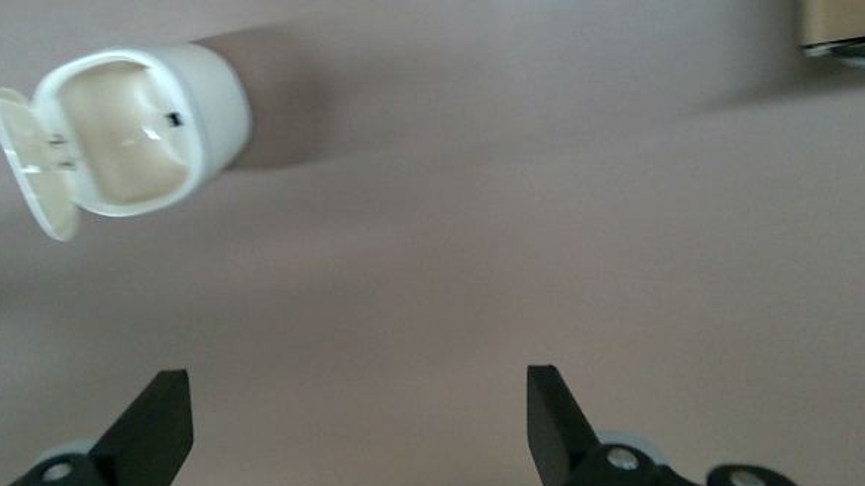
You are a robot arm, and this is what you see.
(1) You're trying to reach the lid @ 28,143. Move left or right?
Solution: The lid @ 28,143? left.
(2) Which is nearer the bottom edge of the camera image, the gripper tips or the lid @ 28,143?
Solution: The gripper tips are nearer the bottom of the camera image than the lid @ 28,143.
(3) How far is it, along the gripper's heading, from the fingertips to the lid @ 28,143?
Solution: About 0.267 m, forward only.
